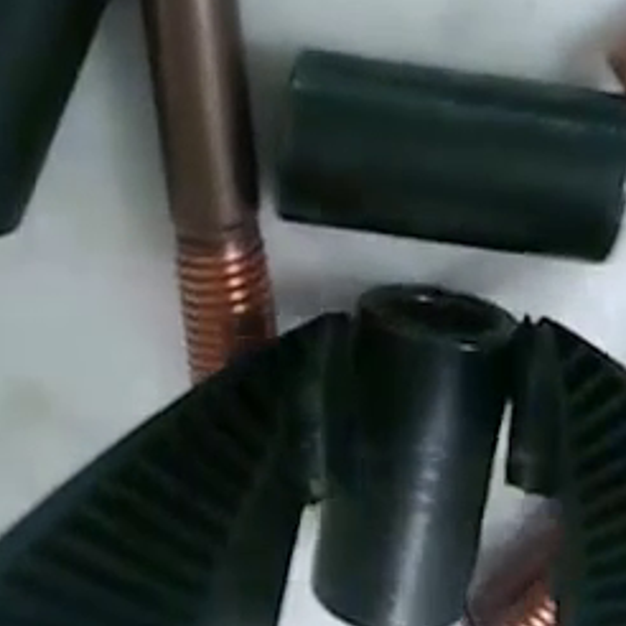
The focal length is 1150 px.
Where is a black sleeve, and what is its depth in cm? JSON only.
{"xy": [403, 489], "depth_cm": 11.4}
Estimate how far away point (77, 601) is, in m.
0.09
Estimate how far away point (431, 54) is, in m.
0.12
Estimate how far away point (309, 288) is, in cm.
12.4
